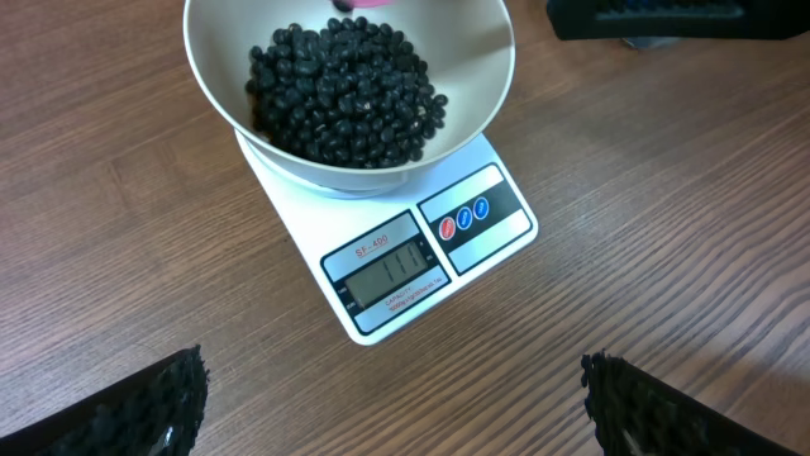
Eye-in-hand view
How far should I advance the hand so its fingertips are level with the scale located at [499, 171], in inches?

Approximately 8.2 inches.

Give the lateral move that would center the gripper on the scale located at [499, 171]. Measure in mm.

66 millimeters to the right.

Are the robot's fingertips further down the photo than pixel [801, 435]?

No.

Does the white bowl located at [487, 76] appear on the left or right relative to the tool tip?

Right.

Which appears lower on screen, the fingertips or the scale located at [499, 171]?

The fingertips.

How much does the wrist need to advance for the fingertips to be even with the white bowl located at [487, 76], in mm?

Approximately 178 millimeters.

